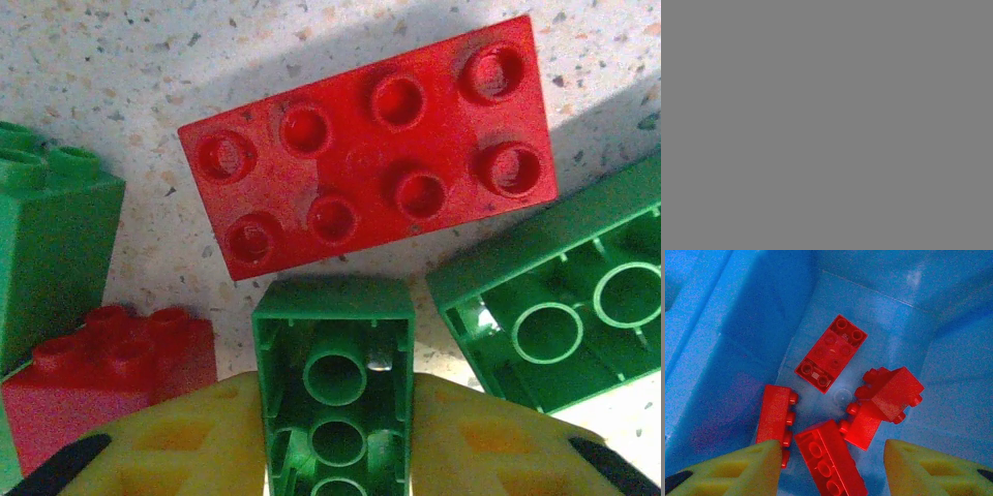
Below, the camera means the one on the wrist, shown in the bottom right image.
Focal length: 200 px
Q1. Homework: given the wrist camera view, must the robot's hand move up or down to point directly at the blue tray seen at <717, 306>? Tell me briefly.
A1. The gripper should go up.

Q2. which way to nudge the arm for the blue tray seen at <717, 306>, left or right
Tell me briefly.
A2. Should be left.

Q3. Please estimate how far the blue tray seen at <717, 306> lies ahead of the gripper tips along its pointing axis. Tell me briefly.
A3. Approximately 11 mm.

